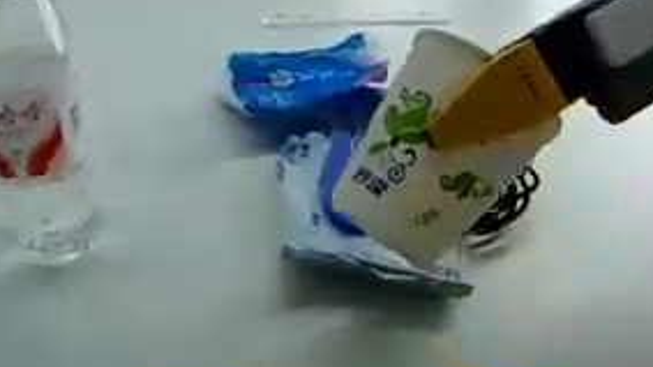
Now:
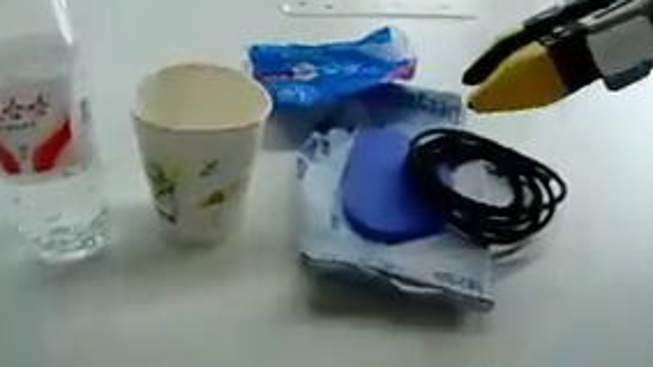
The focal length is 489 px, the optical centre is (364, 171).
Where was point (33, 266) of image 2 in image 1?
[27, 270]
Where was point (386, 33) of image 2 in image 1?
[360, 39]
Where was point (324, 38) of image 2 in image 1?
[300, 45]
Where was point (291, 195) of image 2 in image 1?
[272, 196]
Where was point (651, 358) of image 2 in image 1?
[632, 340]
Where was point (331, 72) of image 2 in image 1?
[307, 78]
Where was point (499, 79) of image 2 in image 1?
moved
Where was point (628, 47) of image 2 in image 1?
moved
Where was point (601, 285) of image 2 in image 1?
[578, 271]
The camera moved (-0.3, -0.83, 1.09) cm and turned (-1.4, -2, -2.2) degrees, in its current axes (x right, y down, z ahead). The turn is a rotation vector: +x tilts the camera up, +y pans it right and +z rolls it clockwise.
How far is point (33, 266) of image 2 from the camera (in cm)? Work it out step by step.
In image 1: (27, 270)
Lens distortion: too large to triangulate
Depth: about 21.9 cm
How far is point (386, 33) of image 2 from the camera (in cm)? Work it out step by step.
In image 1: (360, 39)
Lens distortion: small
Corrected for the turn = (360, 39) rotated by (1.4, 2, 2.2) degrees = (382, 26)
Shift in y = 26 - 33 = -7 px, too small to triangulate
Depth: about 40.5 cm
